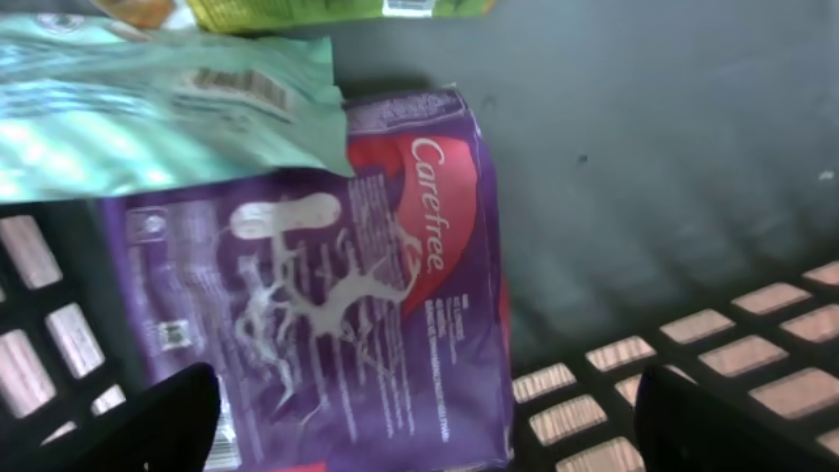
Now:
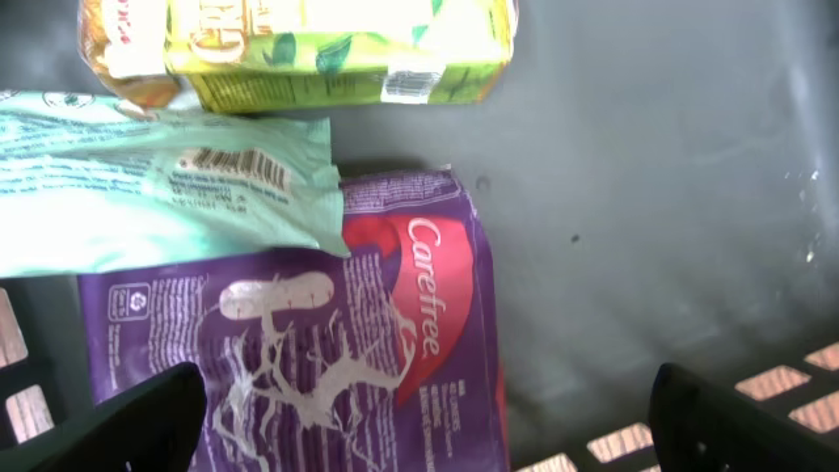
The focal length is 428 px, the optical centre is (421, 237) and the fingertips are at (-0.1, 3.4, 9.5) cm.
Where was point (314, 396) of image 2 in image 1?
[326, 308]
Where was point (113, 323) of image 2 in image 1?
[134, 244]
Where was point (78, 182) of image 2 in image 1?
[80, 105]
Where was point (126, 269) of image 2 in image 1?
[139, 192]
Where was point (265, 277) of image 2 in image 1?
[273, 198]
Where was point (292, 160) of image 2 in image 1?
[294, 81]
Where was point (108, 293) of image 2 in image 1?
[126, 216]
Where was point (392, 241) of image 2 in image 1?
[396, 161]
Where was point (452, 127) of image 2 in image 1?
[456, 42]
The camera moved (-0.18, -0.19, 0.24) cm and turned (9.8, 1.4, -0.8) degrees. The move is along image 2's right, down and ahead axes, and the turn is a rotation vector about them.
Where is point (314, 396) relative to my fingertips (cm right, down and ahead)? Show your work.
Match in image 1: (326, 308)
Lens distortion: small
Corrected for the turn = (326, 308) rotated by (-9.8, -1.4, 0.8) degrees = (309, 385)
Shift in y = 385 - 396 = -11 px
Pixels from centre = 385 - 237 = 148 px
Depth = (focal length · move down - pixels from centre · move ahead) / shift = (428 · (-0.19) - 148 · 0.24) / (-11) = (-81.32 - 35.52) / (-11) = -116.84 / (-11) = 10.6 cm
Right of the camera = (x - centre x) · depth / focal length = (314 - 421) · 10.6 / 428 = -2.6 cm
Down from the camera = (y - centre y) · depth / focal length = (396 - 237) · 10.6 / 428 = 3.9 cm
Offset = (right, down, depth) - fingertips = (-2.6, 3.9, 10.6) - (-0.1, 3.4, 9.5) = (-2.5, 0.5, 1.1) cm
Between the fingers? maybe
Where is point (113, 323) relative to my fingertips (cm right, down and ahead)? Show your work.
Match in image 1: (134, 244)
Lens distortion: small
Corrected for the turn = (134, 244) rotated by (-9.8, -1.4, 0.8) degrees = (113, 315)
Shift in y = 315 - 323 = -8 px, too small to triangulate
Estimated depth ≈ 11.4 cm
Right of the camera = (x - centre x) · depth / focal length = (113 - 421) · 11.4 / 428 = -8.2 cm
Down from the camera = (y - centre y) · depth / focal length = (323 - 237) · 11.4 / 428 = 2.3 cm
Offset = (right, down, depth) - fingertips = (-8.2, 2.3, 11.4) - (-0.1, 3.4, 9.5) = (-8.1, -1.1, 1.9) cm
Between the fingers? no
